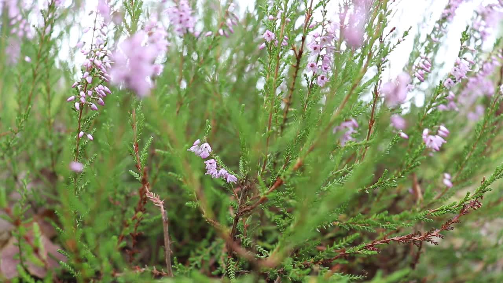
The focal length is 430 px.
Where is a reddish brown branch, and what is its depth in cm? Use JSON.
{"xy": [408, 237], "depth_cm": 23.6}
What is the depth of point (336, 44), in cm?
25.7
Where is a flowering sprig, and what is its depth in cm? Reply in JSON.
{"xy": [92, 81], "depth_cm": 24.8}
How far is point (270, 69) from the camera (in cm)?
22.6
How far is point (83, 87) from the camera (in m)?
0.248
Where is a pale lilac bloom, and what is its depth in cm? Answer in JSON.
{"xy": [134, 64], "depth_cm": 16.1}
